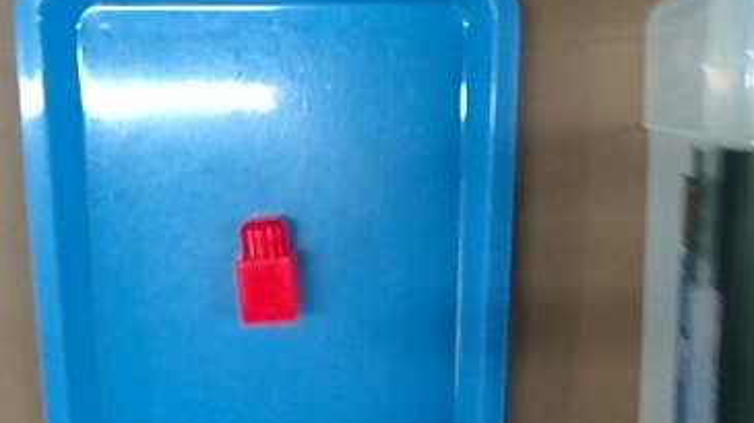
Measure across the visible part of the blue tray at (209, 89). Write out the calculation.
True size: about 26.3 cm
Edges: (32, 246), (509, 246)
Apparent size = 509 - 32 = 477 px
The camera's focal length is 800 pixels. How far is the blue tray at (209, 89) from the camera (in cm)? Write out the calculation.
Distance from the camera = focal length * true size / apparent size = 800 * 26.3 / 477 = 44.1 cm
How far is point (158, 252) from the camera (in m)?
0.47
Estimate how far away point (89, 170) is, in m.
0.46
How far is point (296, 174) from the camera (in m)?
0.46
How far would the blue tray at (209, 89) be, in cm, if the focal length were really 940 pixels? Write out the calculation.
Distance from the camera = focal length * true size / apparent size = 940 * 26.3 / 477 = 51.8 cm
